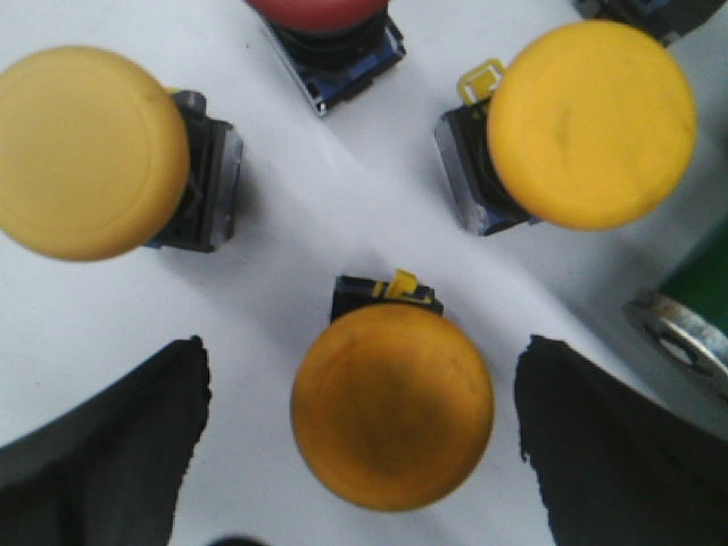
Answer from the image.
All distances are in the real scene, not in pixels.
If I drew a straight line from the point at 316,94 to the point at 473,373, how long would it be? About 9cm.
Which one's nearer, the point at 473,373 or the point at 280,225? The point at 473,373.
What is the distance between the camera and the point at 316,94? About 15cm.
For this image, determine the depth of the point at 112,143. About 10cm.
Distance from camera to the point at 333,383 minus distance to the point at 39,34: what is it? About -7cm.
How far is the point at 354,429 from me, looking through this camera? About 10cm.
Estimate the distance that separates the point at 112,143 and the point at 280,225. About 8cm.
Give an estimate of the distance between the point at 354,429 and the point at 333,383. About 1cm.
